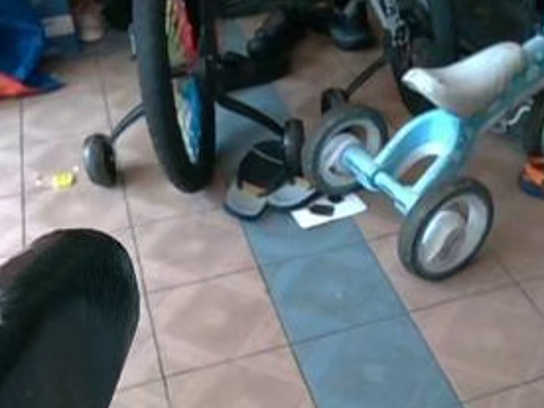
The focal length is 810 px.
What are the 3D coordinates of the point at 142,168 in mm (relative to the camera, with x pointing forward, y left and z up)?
(1489, 235, 65)

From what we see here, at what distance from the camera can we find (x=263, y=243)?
1302 mm

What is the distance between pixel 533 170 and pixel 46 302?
131.5cm

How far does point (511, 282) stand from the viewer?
3.816 feet

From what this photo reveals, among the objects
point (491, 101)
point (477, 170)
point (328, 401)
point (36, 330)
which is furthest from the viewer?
point (477, 170)

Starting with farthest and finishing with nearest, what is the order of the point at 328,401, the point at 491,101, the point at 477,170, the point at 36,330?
the point at 477,170 > the point at 491,101 > the point at 328,401 > the point at 36,330

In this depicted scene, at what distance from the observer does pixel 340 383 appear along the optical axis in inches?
41.86

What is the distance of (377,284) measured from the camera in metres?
1.195

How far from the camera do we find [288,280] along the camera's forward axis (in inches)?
48.26

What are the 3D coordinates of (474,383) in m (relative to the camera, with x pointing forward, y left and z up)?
(1.034, -0.270, -0.239)

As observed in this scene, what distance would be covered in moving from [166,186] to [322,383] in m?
0.529

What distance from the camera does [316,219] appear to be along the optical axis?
52.43 inches

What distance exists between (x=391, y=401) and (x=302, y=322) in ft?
0.623

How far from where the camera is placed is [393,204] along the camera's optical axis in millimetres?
1346

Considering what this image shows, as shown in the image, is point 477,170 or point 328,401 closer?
point 328,401

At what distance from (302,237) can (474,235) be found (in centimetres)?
28.7

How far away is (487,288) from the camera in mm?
1158

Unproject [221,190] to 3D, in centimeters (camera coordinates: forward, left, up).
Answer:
(142.0, 8.6, 2.4)

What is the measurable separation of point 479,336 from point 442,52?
1.698 ft

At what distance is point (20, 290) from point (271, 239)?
122.9cm

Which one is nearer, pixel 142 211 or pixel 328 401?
pixel 328 401

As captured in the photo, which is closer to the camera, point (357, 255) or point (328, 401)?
point (328, 401)

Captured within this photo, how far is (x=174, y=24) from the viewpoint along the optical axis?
1.341 meters
